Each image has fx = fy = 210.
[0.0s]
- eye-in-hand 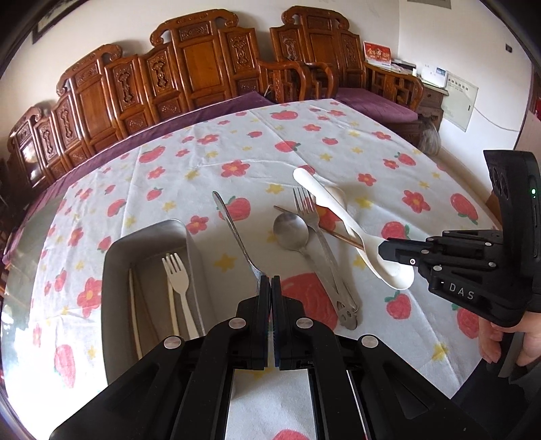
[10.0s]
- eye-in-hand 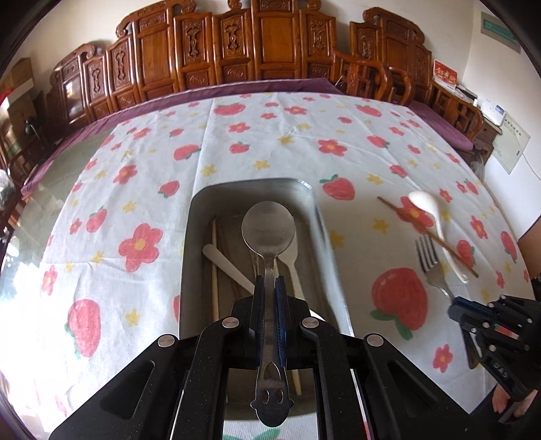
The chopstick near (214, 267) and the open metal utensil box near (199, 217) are 5.5 cm apart.
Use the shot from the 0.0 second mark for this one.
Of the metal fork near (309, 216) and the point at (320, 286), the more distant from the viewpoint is the metal fork near (309, 216).
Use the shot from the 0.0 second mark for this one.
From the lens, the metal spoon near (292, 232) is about 26.1 cm away.
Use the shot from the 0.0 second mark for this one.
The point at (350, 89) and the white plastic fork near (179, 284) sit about 149.0 cm from each other.
